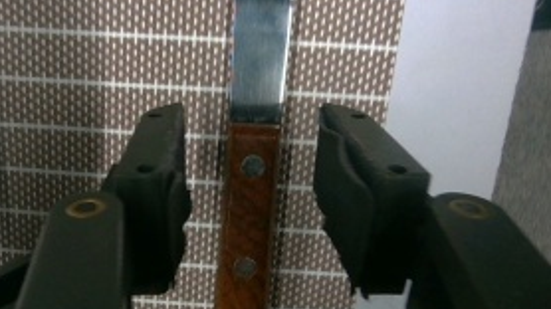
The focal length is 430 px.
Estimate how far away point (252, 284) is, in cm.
11.0
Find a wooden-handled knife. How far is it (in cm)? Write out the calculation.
Location: (248, 294)
Endpoints: (229, 154), (278, 157)
Apparent size = √((278 − 229)² + (157 − 154)²) = 49 px
True size ≈ 1.3 cm
Distance from the camera = focal length × true size / apparent size = 430 × 1.3 / 49 = 11.4 cm
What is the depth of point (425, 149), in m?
0.11
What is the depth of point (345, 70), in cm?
11.0
